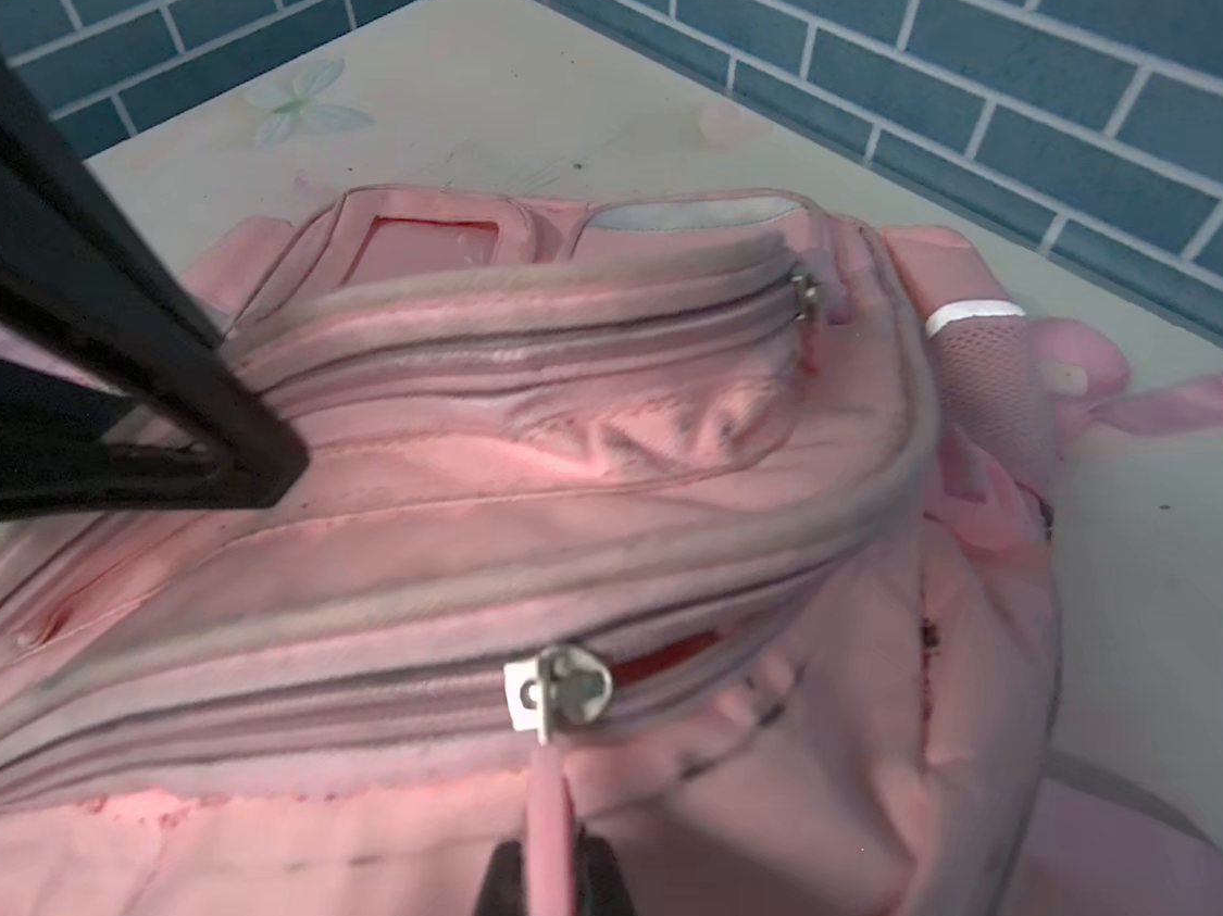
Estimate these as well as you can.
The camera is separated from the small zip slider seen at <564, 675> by 11.6 centimeters.
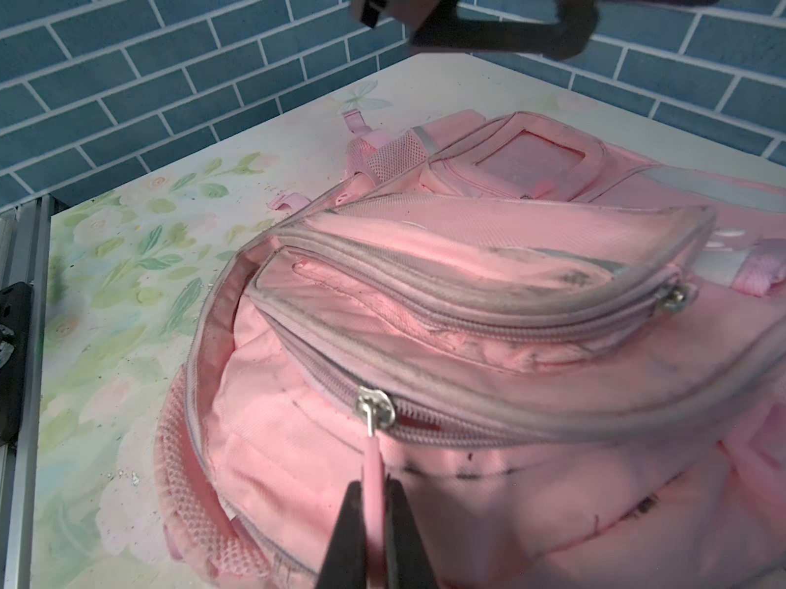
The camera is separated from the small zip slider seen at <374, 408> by 11.4 centimeters.
